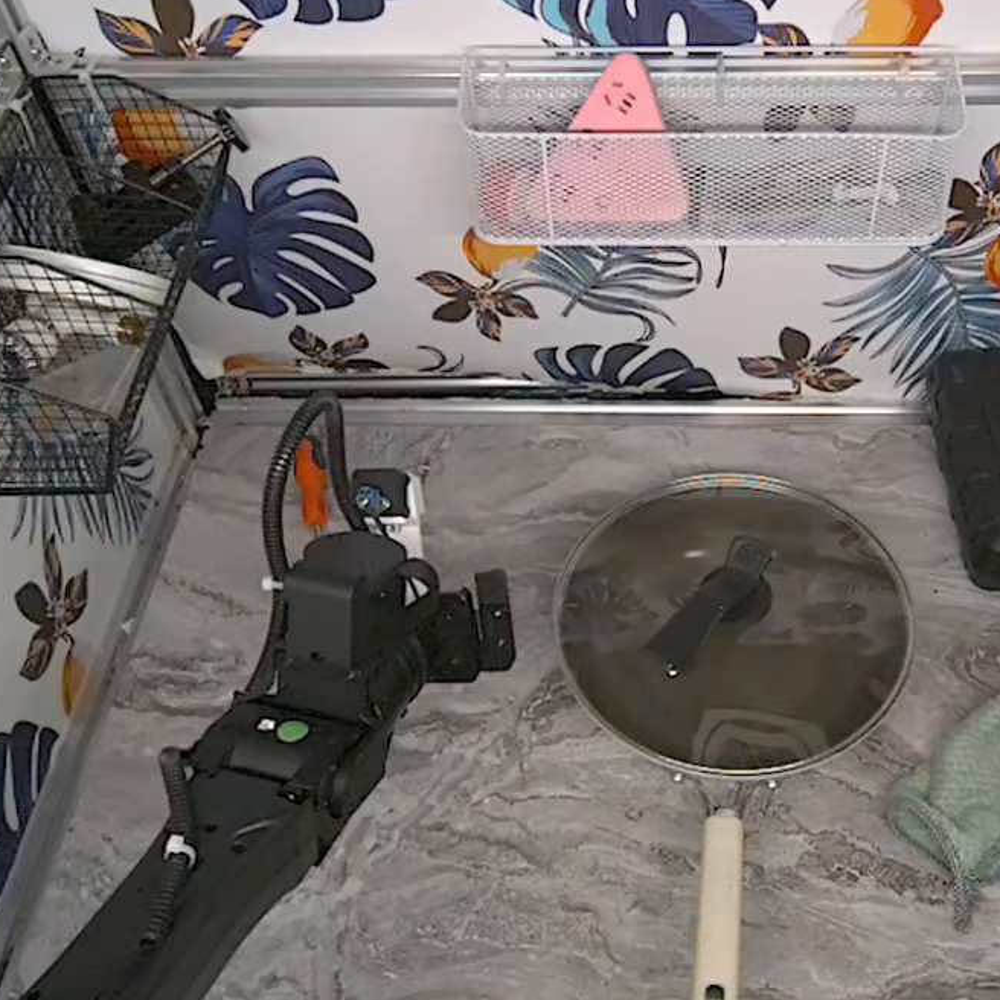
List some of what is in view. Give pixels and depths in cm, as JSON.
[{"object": "black wire basket", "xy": [37, 256], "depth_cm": 80.5}, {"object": "pink triangular object", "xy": [618, 147], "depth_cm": 94.2}, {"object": "white mesh shelf basket", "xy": [753, 144], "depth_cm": 103.2}]
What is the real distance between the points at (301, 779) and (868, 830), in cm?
52.3
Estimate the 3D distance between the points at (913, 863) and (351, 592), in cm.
53.8
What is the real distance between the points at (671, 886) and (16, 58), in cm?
84.9
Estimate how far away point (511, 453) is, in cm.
121.9
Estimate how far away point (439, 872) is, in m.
0.917
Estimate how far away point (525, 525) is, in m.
1.153
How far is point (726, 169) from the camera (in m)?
0.968
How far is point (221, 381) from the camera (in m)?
1.343
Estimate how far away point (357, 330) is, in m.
1.233
